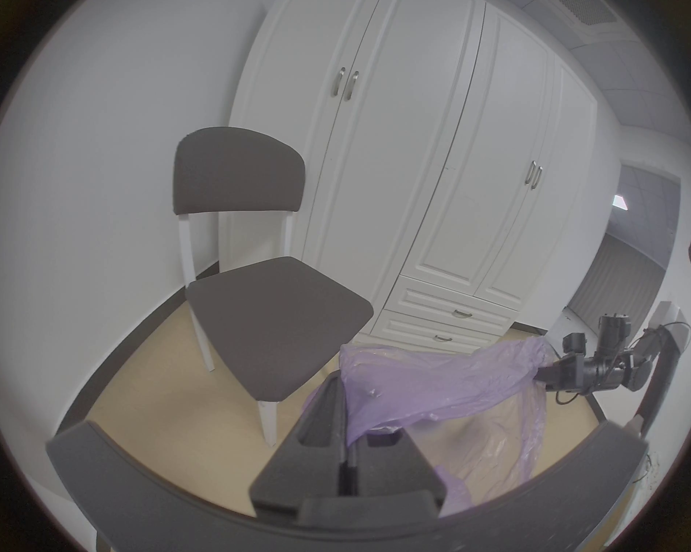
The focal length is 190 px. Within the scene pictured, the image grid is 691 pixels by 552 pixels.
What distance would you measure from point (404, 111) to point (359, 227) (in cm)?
44.0

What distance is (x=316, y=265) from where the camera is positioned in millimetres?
768

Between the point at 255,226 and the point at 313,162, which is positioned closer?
the point at 313,162

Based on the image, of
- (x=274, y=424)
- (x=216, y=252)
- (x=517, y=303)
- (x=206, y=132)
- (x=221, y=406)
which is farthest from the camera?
(x=216, y=252)

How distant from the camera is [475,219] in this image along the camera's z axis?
628 mm

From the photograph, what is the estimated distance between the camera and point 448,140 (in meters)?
0.509

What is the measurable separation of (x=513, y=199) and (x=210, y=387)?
1383 millimetres

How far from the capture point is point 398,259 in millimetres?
731

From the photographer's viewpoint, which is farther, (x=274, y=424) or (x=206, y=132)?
(x=274, y=424)

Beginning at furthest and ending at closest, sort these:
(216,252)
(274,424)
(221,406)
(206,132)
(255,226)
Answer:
(216,252), (255,226), (221,406), (274,424), (206,132)

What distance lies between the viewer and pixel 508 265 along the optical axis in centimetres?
70.4

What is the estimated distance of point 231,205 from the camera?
40.8 centimetres

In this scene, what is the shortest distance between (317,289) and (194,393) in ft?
1.995

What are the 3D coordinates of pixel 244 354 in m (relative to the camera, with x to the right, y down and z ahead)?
(-0.175, 0.135, 0.287)

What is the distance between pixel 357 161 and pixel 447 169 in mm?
316

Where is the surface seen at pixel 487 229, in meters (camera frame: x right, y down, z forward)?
(0.577, -0.188, 0.642)

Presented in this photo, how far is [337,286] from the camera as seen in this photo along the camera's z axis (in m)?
0.566

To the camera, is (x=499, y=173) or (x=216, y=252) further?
(x=216, y=252)

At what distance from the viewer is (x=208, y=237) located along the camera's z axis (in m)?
0.917

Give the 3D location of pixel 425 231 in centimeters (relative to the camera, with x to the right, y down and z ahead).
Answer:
(30.1, -16.8, 67.1)

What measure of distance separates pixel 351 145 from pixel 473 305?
0.874m

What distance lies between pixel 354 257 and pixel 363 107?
540 mm

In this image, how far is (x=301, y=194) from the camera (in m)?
0.587
